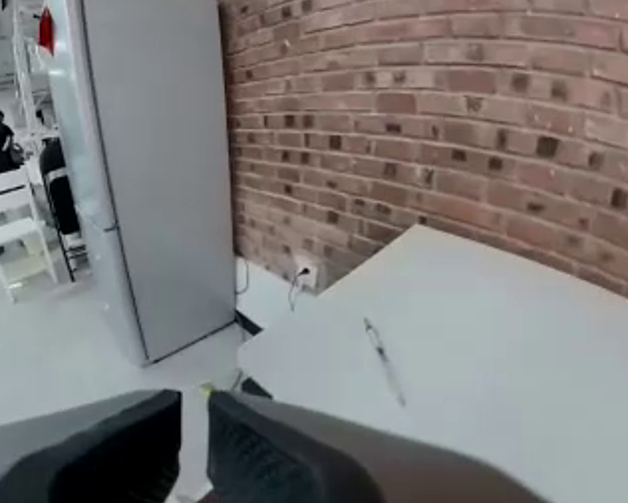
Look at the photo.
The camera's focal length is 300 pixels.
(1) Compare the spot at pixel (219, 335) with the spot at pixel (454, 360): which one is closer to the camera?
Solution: spot at pixel (454, 360)
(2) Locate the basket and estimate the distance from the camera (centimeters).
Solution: Basket not visible.
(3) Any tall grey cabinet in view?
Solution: Yes.
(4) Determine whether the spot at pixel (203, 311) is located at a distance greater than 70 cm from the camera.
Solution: Yes.
